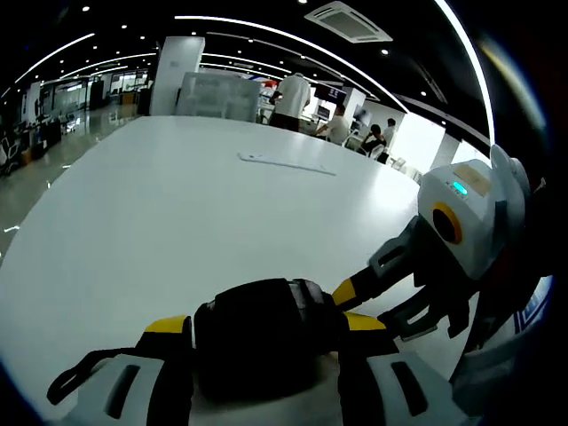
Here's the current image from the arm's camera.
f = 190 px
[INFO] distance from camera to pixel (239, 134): 614 mm.
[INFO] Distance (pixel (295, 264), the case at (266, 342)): 150 mm.
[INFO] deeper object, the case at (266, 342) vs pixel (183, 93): Pixel (183, 93).
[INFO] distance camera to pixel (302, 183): 405 mm.
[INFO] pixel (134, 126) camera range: 484 mm.
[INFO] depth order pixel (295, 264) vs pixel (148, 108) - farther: Pixel (148, 108).
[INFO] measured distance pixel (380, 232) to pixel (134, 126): 840 mm.
